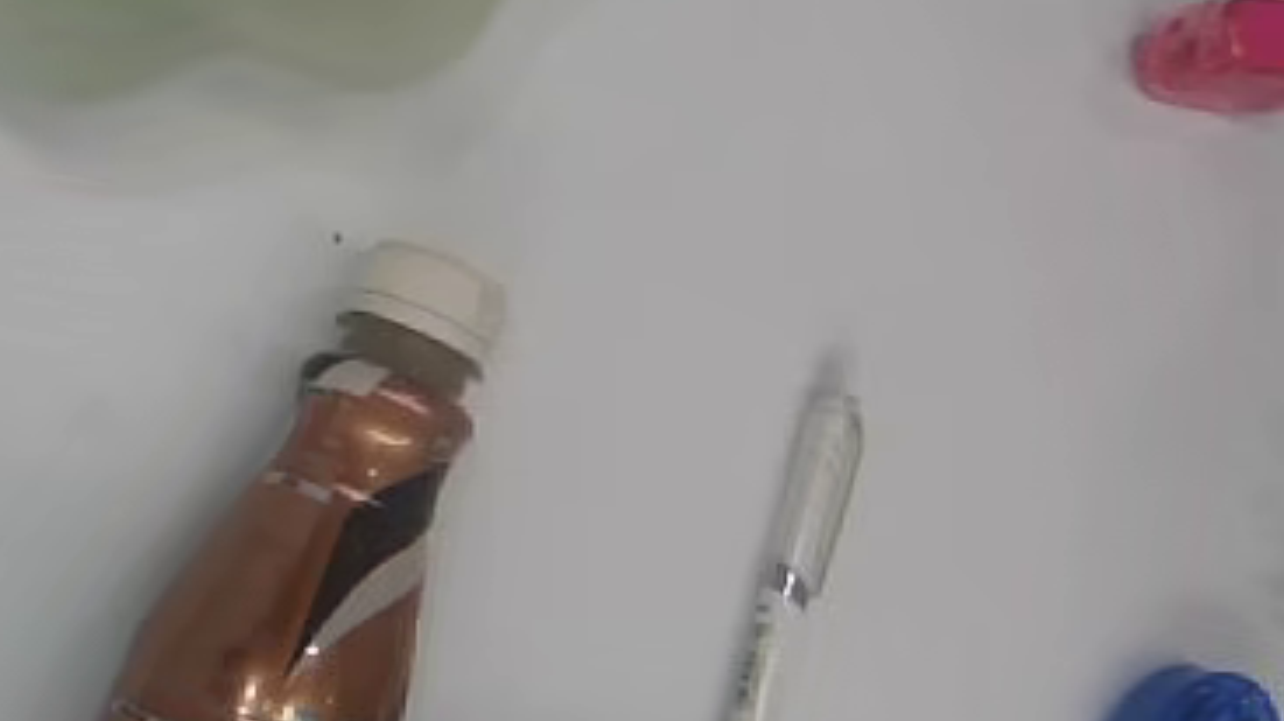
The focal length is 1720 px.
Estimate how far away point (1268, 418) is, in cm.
44.5
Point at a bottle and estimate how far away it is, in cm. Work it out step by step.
Position in the image: (271, 691)
Edges: (169, 584), (407, 694)
Size in pixels = √((407 - 169)² + (694 - 584)²) = 262 px
Physical size ≈ 5.2 cm
Distance = focal length · physical size / size in pixels = 1720 · 5.2 / 262 = 34.1 cm
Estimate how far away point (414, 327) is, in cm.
34.8
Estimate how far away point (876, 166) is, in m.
0.418
